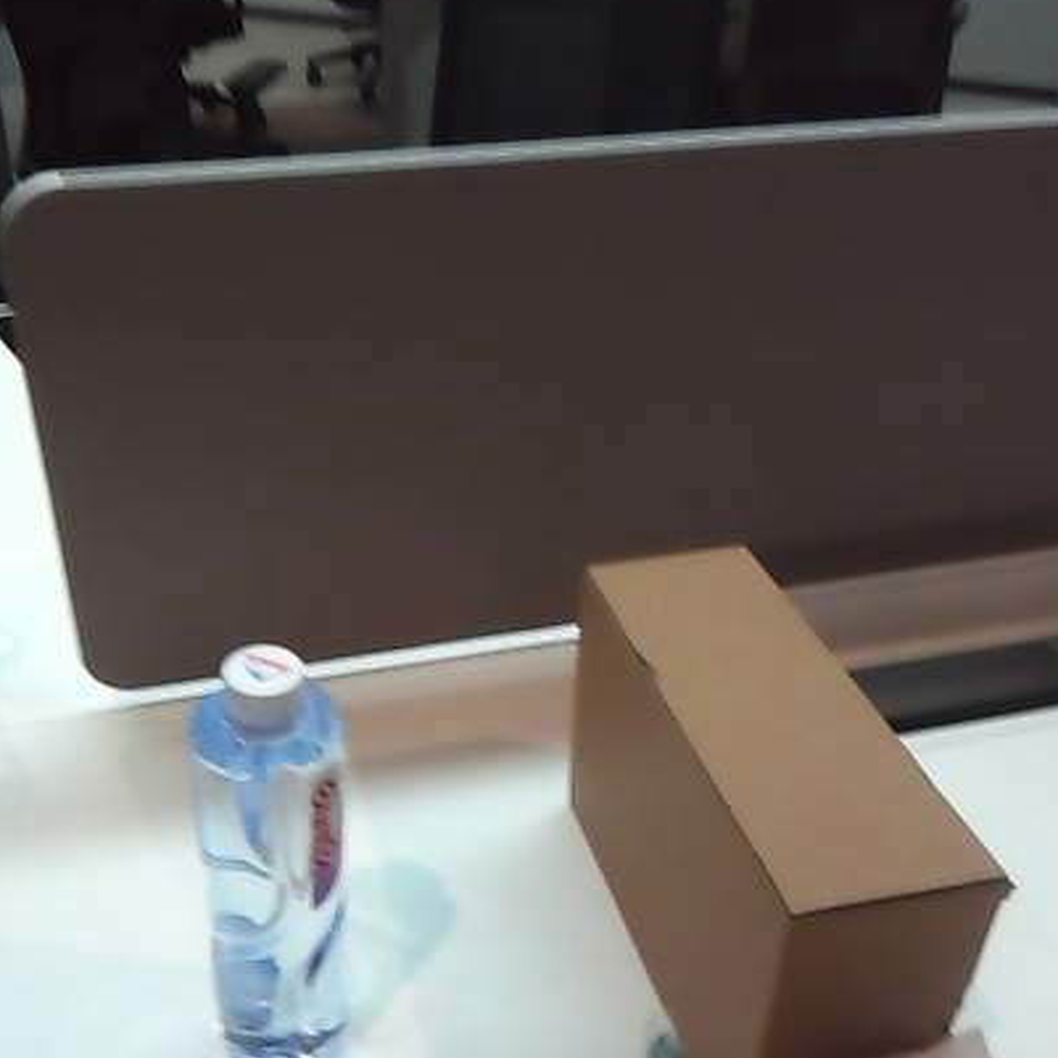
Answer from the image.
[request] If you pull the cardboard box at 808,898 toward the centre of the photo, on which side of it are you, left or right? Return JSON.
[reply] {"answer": "left"}
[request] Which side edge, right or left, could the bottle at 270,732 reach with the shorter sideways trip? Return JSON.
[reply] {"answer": "left"}
